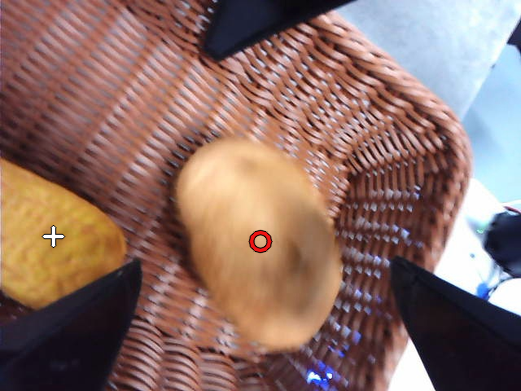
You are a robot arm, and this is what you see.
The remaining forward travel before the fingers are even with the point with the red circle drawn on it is 54 mm.
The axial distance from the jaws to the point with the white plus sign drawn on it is 32 mm.
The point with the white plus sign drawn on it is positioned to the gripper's left.
